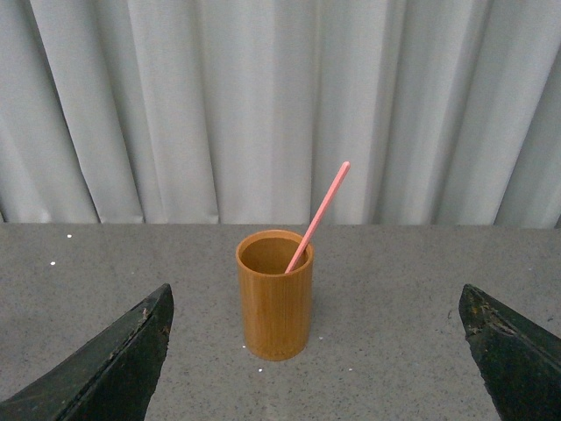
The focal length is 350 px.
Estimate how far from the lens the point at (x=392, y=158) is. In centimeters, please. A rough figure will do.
The point at (x=392, y=158) sits about 65 centimeters away.
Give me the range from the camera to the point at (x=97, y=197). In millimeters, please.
That's 621 millimeters.
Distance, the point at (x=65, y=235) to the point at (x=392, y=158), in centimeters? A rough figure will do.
Just about 61 centimeters.
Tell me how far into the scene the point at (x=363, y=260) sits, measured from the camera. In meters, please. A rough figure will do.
Somewhere near 0.56 meters.
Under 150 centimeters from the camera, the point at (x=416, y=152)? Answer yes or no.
yes
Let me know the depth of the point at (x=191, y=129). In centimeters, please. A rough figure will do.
That's 56 centimeters.
